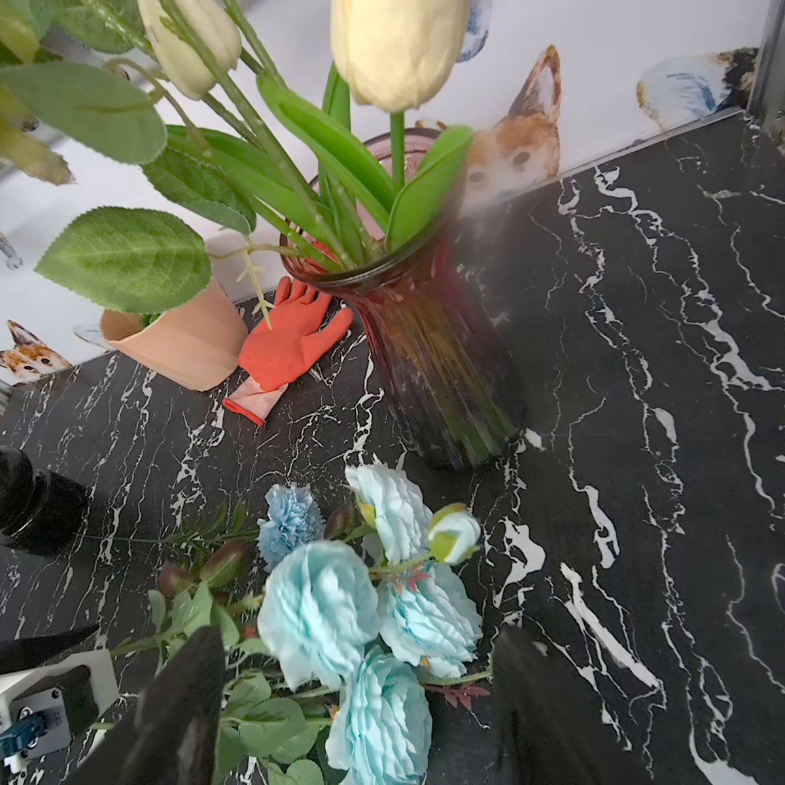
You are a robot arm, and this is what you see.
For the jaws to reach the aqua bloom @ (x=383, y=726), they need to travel 0.5 in to the right, 6.6 in down and 3.0 in forward.
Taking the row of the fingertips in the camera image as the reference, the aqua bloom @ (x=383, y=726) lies below it.
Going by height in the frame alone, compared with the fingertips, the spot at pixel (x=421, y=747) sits lower.
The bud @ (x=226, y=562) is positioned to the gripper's left.
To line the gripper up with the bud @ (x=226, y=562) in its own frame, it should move 4.4 in to the left and 7.4 in down.
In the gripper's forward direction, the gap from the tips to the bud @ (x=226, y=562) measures 8.1 in.
